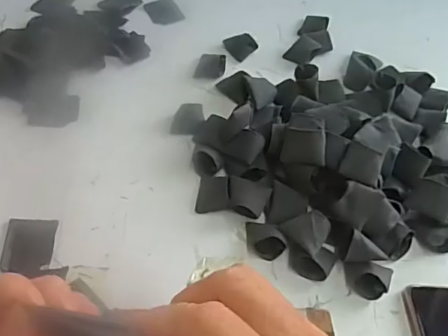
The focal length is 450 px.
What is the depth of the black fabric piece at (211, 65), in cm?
59.8
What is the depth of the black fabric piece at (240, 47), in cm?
62.8
